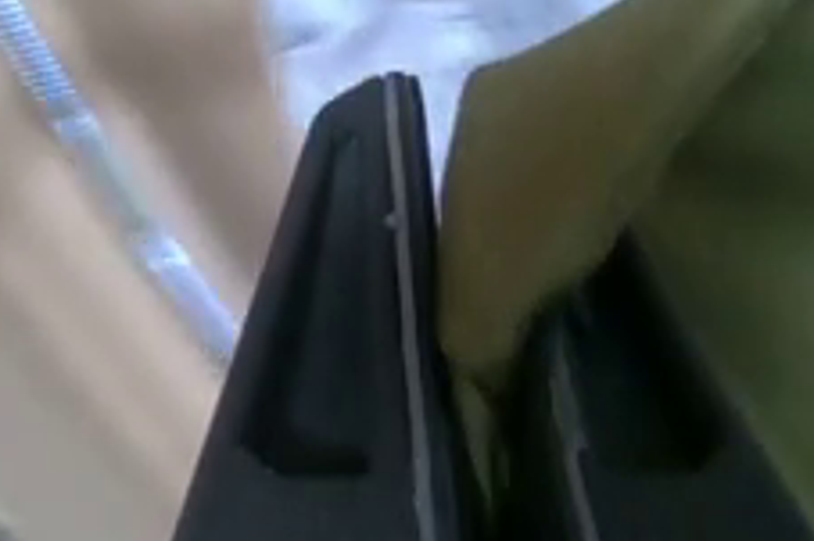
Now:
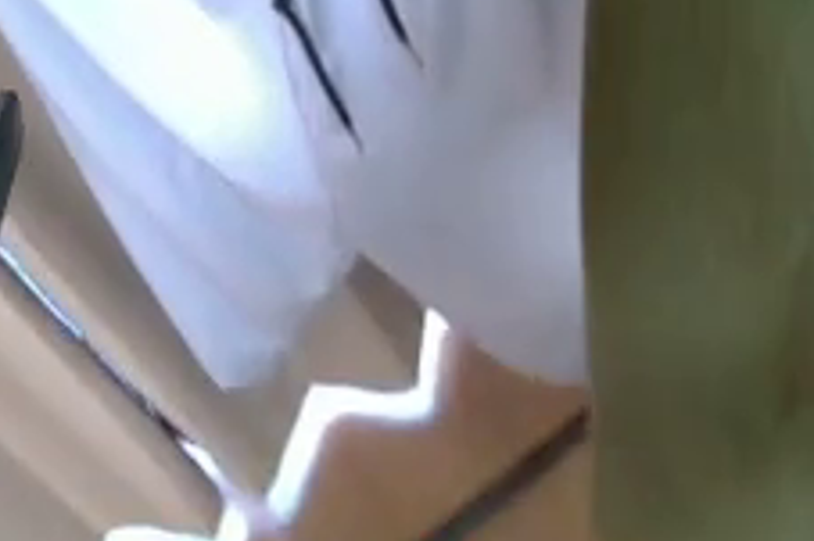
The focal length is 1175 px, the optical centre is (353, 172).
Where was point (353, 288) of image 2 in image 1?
out of view
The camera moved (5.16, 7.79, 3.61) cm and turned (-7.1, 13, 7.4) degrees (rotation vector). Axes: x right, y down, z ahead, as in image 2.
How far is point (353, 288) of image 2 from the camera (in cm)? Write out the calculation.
In image 1: out of view, so can't triangulate
Depth ≈ 116.1 cm
